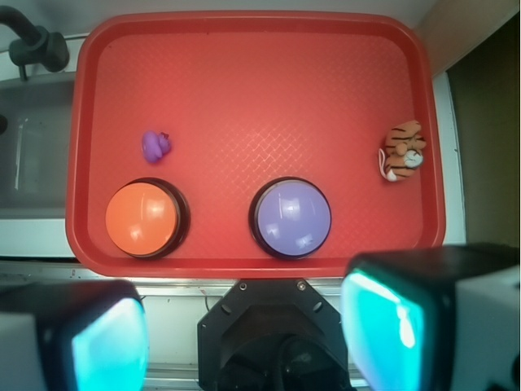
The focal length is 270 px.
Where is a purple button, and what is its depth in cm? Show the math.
Position in the image: (291, 217)
Endpoints: (290, 177), (290, 258)
Size in the image = 258 - 177 = 81 px
Physical size ~ 7.8 cm
Depth = focal length * physical size / size in the image = 270 * 7.8 / 81 = 26.0 cm
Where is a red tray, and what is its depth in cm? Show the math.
Position in the image: (244, 90)
Endpoints: (70, 144), (438, 144)
Size in the image = 438 - 70 = 368 px
Physical size ~ 40.1 cm
Depth = focal length * physical size / size in the image = 270 * 40.1 / 368 = 29.4 cm
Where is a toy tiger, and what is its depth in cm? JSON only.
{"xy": [404, 151], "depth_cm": 26.2}
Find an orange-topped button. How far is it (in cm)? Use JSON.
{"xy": [145, 219], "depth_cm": 25.5}
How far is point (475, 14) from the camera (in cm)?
21.7
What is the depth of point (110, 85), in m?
0.298
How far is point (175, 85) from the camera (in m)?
0.299
